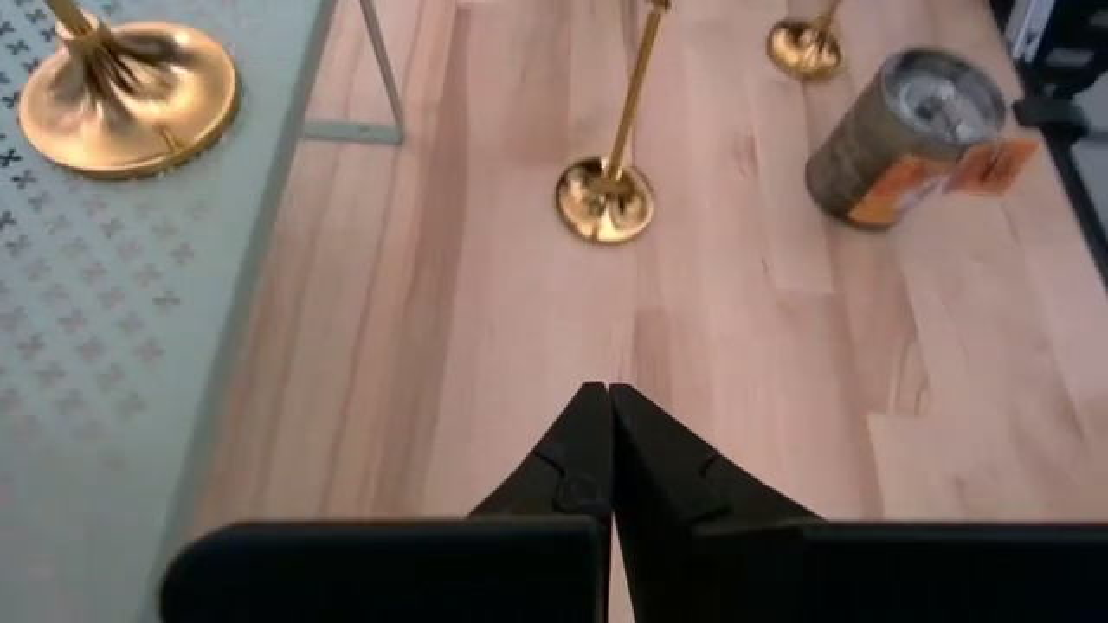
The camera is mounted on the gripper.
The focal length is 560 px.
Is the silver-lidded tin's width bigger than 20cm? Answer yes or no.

No.

